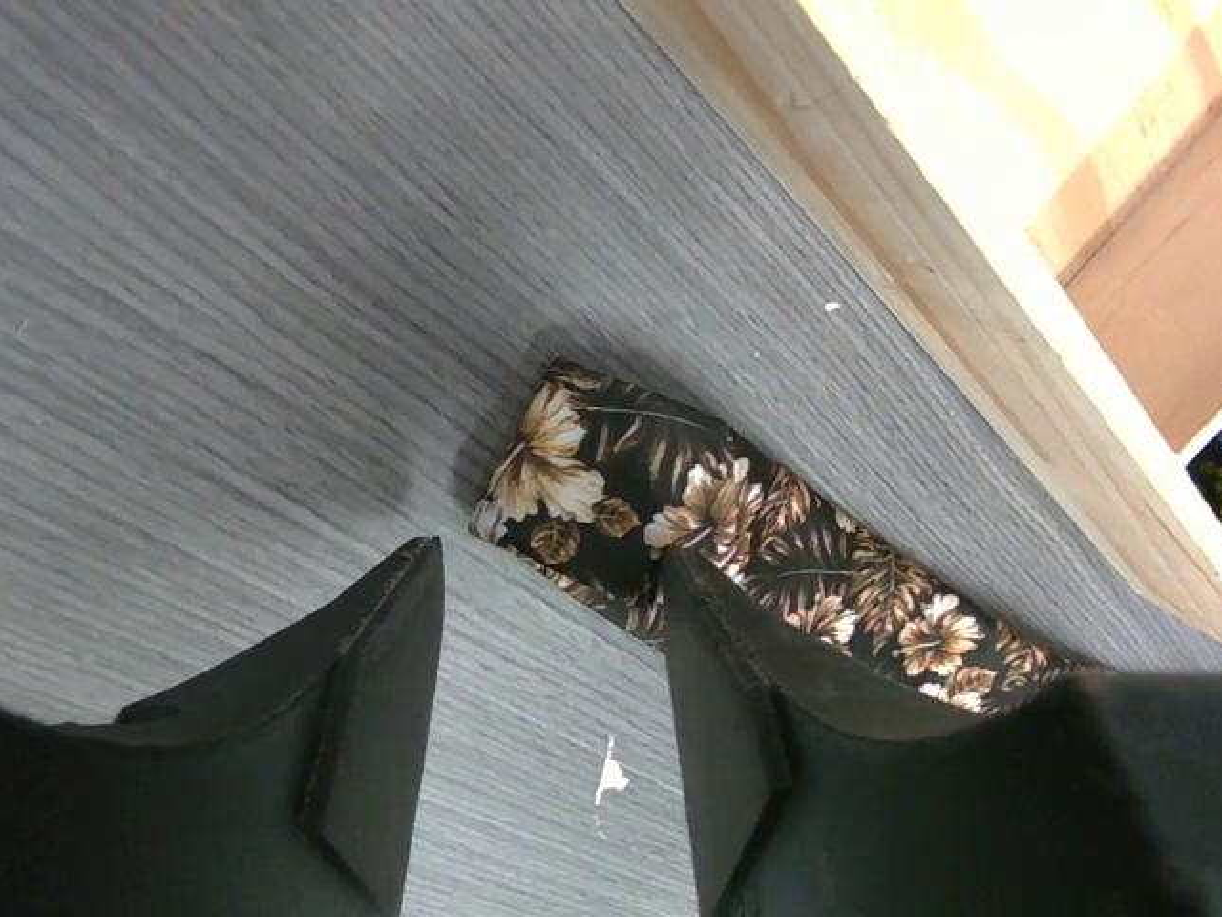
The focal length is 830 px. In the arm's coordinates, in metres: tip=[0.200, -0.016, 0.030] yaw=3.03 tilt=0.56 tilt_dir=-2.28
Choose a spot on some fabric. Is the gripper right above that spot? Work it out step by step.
Fabric: at (627, 478)
Spot straight below the gripper: (542, 552)
Offset right in the picture ≈ 0.016 m
Offset up in the picture ≈ 0.013 m
Picture right, in the arm's axes = (cos(yaw), sin(yaw)) = (cos(3.03), sin(3.03)) = (-0.994, 0.111)
Picture up, in the arm's axes = (-sin(yaw), cos(yaw)) = (-0.111, -0.994)
Move = offset right × picture right + offset up × picture up = 0.016 × (-0.994, 0.111) + 0.013 × (-0.111, -0.994) = (-0.017, -0.011) m
New position = tip + move = (0.200, -0.016) + (-0.017, -0.011) = (0.183, -0.027) m
Length of the move = √((-0.017)² + (-0.011)²) = 0.02025 m
Lined up (within 0.02 m)? 0.02025 ≥ 0.02, so no
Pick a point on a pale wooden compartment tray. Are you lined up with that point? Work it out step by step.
Pale wooden compartment tray: at (1077, 170)
Spot straight below the gripper: (542, 552)
Offset right in the picture ≈ 0.120 m
Offset up in the picture ≈ 0.064 m
Picture right, in the arm's axes = (cos(yaw), sin(yaw)) = (cos(3.03), sin(3.03)) = (-0.994, 0.111)
Picture up, in the arm's axes = (-sin(yaw), cos(yaw)) = (-0.111, -0.994)
Move = offset right × picture right + offset up × picture up = 0.120 × (-0.994, 0.111) + 0.064 × (-0.111, -0.994) = (-0.126, -0.050) m
New position = tip + move = (0.200, -0.016) + (-0.126, -0.050) = (0.074, -0.066) m
Length of the move = √((-0.126)² + (-0.050)²) = 0.136 m
Lined up (within 0.02 m)? 0.136 ≥ 0.02, so no
